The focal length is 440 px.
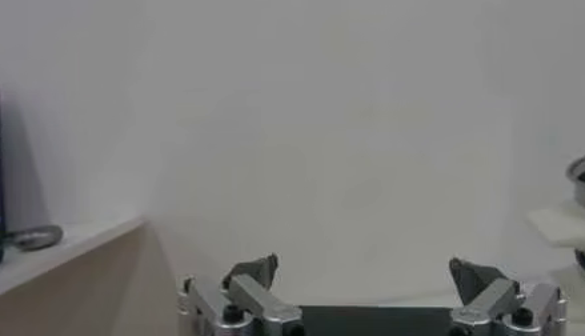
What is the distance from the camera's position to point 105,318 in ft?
2.64

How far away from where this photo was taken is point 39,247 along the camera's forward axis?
60.6cm

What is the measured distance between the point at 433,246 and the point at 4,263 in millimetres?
563

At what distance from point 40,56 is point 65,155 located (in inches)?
6.48

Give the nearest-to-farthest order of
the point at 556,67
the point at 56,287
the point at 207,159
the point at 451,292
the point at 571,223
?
the point at 571,223, the point at 556,67, the point at 451,292, the point at 207,159, the point at 56,287

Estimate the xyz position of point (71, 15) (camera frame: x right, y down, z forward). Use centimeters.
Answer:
(-35.1, -24.4, 74.5)

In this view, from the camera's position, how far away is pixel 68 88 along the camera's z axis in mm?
763

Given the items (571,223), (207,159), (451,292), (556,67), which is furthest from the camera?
(207,159)

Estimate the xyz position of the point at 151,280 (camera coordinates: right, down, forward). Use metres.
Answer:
(-0.235, 0.189, 0.776)

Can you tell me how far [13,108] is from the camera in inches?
31.10

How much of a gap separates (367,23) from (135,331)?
0.64 meters

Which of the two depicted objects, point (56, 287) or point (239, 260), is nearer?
point (239, 260)

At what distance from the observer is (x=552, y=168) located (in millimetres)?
604

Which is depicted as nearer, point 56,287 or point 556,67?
point 556,67

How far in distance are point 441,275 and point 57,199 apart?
0.65m

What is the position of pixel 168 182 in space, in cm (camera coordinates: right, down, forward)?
(-19.8, 2.2, 74.4)

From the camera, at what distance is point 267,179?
2.308ft

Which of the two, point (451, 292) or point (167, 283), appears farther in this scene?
point (167, 283)

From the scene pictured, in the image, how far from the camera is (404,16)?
2.051 feet

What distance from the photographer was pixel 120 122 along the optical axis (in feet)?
2.46

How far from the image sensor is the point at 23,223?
2.666 feet

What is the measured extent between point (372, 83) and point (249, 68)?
0.623ft

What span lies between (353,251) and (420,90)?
26.8cm
